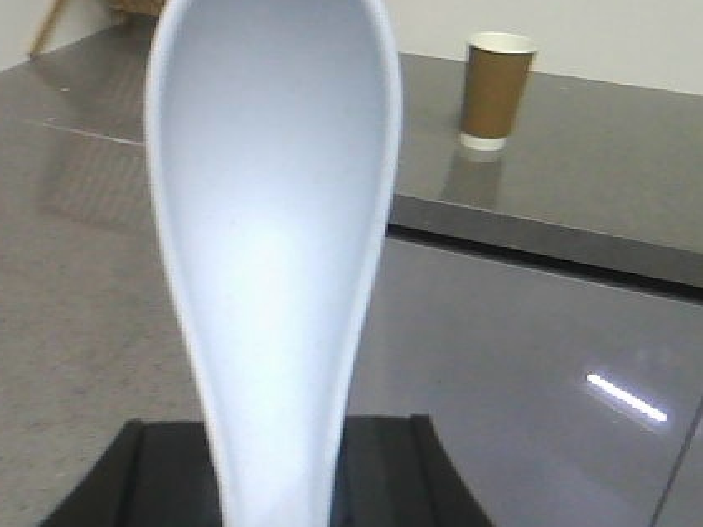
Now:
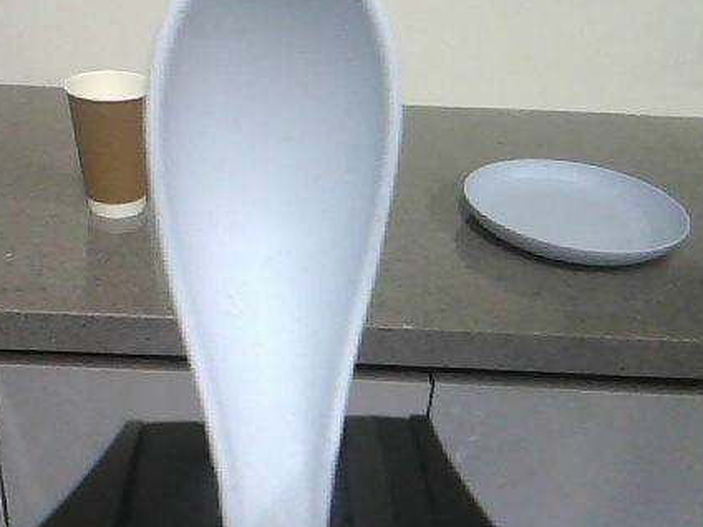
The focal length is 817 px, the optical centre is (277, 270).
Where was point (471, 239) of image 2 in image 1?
out of view
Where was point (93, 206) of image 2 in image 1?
[463, 138]
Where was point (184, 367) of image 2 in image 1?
[527, 262]
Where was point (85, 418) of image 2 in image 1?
[439, 289]
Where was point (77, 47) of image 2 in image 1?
[450, 21]
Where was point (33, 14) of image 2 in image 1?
out of view
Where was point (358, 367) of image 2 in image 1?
[678, 286]
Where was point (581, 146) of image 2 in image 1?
out of view
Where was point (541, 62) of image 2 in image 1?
out of view
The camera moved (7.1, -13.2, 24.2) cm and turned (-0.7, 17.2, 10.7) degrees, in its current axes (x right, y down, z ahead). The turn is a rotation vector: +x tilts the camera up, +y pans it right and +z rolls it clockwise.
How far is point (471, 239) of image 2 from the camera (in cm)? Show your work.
In image 1: out of view, so can't triangulate
Estimated depth: about 84.4 cm
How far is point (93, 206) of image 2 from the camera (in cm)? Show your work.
In image 1: (463, 138)
Lens distortion: small
Corrected for the turn = (463, 138) rotated by (0.7, -17.2, -10.7) degrees = (188, 121)
Parallax in x = 188 - 93 = 95 px
Pixels from centre = 188 - 277 = -89 px
Depth = (focal length * move right - pixels from centre * move ahead) / parallax = (817 * 7.1 - (-89) * 24.2) / 95 = (5800.7 - (-2153.8)) / 95 = 7954.5 / 95 = 83.7 cm
